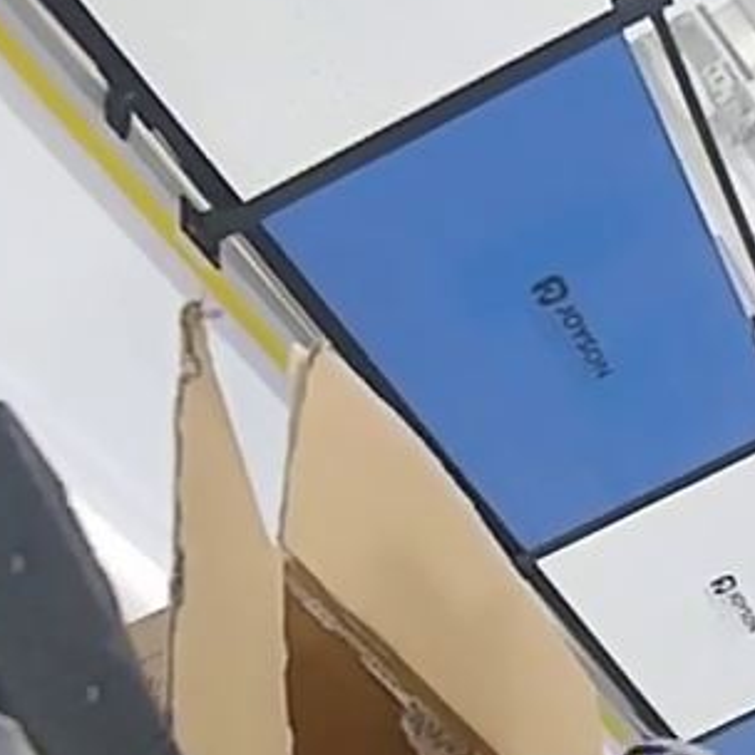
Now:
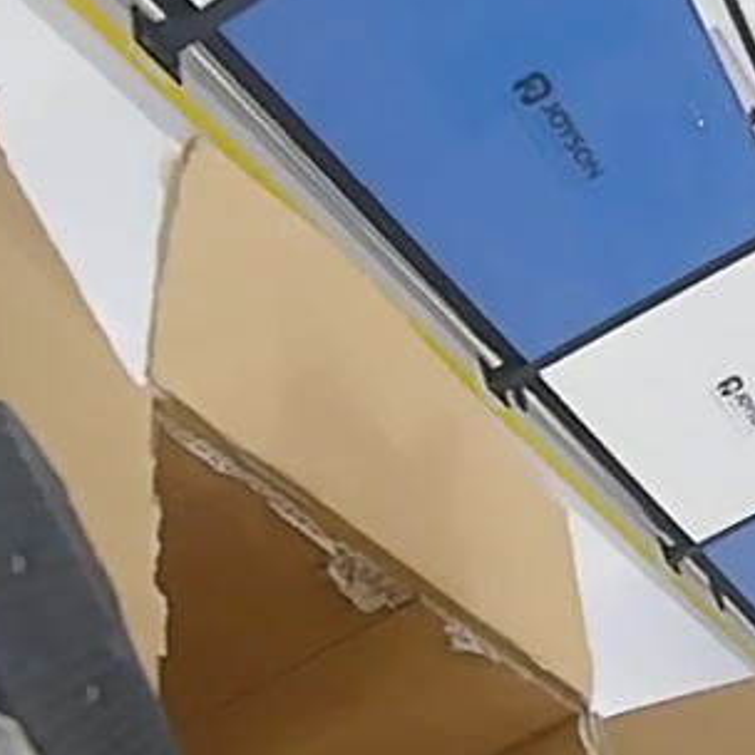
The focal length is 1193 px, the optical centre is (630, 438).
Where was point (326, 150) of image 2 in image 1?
[350, 335]
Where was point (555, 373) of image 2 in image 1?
[552, 564]
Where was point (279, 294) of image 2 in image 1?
[375, 475]
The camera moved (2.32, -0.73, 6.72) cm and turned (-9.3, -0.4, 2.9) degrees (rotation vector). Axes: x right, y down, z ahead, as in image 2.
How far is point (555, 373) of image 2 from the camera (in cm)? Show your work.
In image 1: (552, 564)
Lens distortion: small
Without the rotation = (552, 564) rotated by (9.3, 0.4, -2.9) degrees = (562, 373)
Shift in x = 562 - 555 = 7 px, too small to triangulate
Estimated depth ≈ 370.7 cm
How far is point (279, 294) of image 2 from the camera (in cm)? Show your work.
In image 1: (375, 475)
Lens distortion: small
Without the rotation = (375, 475) rotated by (9.3, 0.4, -2.9) degrees = (379, 293)
Shift in x = 379 - 279 = 100 px
Pixels from centre = 379 - 630 = -251 px
Depth = (focal length * move right - pixels from centre * move ahead) / shift = (1193 * 2.32 - (-251) * 6.72) / 100 = (2767.76 - (-1686.72)) / 100 = 4454.48 / 100 = 44.5 cm
